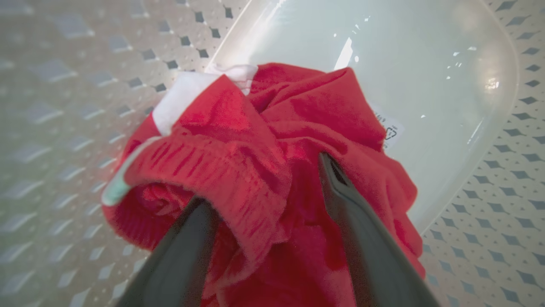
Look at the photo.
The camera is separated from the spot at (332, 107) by 11 cm.
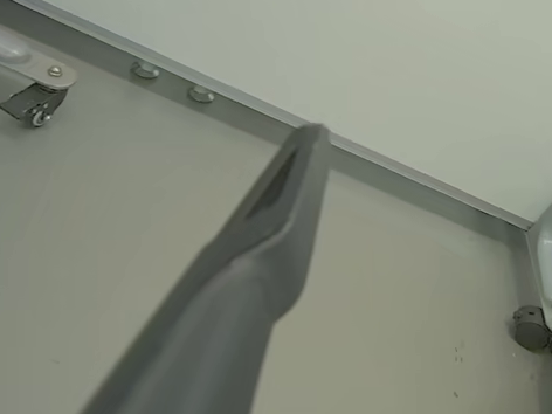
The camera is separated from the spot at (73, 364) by 63 cm.
